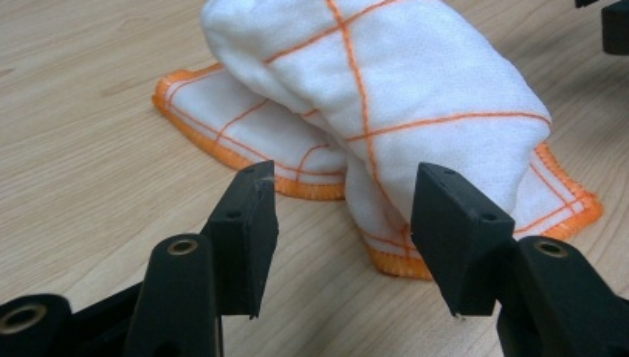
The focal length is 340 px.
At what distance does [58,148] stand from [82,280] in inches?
2.96

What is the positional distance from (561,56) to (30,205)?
30.0cm

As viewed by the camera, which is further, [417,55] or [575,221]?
[575,221]

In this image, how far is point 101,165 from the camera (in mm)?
159

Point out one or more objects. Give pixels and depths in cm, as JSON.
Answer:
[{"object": "tabletop", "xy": [81, 148], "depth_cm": 16.5}, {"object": "cloth", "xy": [389, 93], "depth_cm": 11.6}]

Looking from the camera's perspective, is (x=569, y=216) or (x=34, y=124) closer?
(x=569, y=216)

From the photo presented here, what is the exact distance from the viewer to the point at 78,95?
186 millimetres

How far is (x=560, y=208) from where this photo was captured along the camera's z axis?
0.14 m

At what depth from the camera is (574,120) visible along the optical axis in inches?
7.00

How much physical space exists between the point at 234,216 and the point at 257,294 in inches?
0.81

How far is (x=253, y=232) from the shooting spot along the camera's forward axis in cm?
7.7

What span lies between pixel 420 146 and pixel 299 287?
2.73 inches

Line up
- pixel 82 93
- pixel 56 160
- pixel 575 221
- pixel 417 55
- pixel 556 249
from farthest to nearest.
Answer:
pixel 82 93 > pixel 56 160 > pixel 575 221 > pixel 417 55 > pixel 556 249

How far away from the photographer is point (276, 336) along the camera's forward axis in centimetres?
11.9

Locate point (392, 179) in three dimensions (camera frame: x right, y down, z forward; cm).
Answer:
(2.4, 0.0, 10.5)

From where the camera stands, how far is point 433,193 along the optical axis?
84 mm

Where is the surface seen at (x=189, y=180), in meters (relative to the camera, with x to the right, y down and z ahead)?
(-0.058, 0.001, 0.155)

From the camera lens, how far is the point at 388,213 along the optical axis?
132mm
